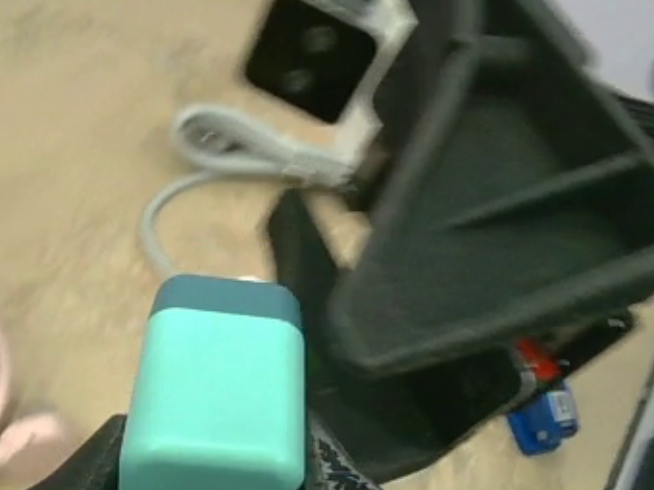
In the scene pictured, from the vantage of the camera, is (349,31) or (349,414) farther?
(349,31)

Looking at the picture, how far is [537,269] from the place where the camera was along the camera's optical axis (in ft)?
0.47

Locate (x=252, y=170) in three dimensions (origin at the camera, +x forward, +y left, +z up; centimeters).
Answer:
(53.7, 5.4, 5.3)

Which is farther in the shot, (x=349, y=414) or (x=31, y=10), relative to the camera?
(x=31, y=10)

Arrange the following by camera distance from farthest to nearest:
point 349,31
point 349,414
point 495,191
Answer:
point 349,31
point 349,414
point 495,191

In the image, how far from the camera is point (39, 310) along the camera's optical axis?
43.0cm

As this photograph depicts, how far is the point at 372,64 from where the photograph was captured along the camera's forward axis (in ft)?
0.84

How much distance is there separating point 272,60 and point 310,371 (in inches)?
4.39

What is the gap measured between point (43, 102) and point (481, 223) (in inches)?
17.80

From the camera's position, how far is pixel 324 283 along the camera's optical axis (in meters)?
0.23

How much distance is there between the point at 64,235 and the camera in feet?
1.53

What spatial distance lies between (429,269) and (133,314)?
350mm

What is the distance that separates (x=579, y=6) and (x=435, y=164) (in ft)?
1.71

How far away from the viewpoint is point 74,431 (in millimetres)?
395

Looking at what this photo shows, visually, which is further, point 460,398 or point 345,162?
point 345,162

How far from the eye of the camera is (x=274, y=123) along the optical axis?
0.60m

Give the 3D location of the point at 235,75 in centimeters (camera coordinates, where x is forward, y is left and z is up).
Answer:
(61.4, 7.5, 13.6)

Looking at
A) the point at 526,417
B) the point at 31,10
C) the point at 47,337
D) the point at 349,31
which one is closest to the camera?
the point at 349,31

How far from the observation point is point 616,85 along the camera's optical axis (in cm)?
63.3

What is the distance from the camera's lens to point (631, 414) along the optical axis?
0.57 m

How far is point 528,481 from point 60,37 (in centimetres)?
46.5

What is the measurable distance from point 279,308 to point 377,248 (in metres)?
0.02

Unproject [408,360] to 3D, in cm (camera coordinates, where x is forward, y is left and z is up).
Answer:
(12.1, -1.3, -1.9)
